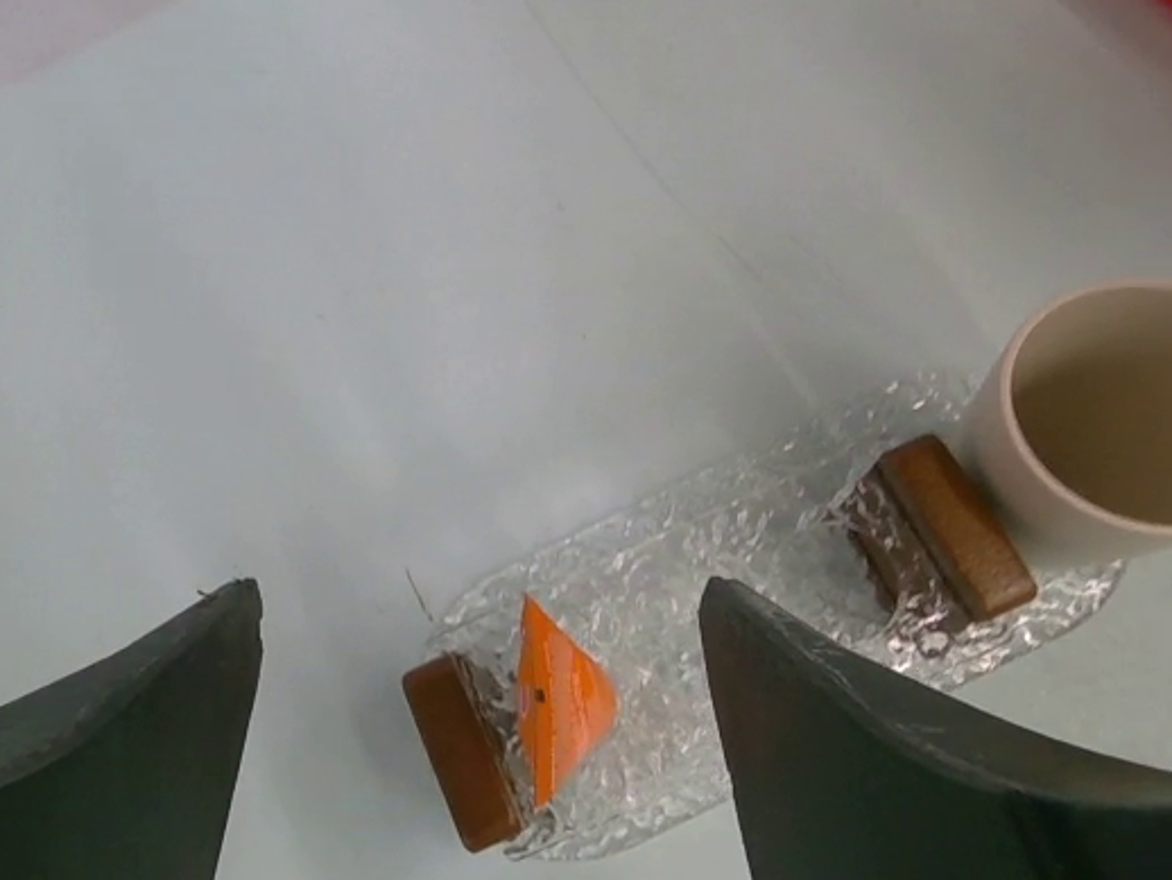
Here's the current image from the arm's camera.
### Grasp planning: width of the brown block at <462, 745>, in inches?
approx. 0.8 in

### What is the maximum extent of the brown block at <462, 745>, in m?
approx. 0.059 m

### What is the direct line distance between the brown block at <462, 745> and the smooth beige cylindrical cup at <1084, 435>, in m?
approx. 0.246 m

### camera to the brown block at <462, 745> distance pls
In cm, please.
approx. 27.3 cm

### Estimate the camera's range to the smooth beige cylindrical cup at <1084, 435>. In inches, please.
approx. 12.4 in

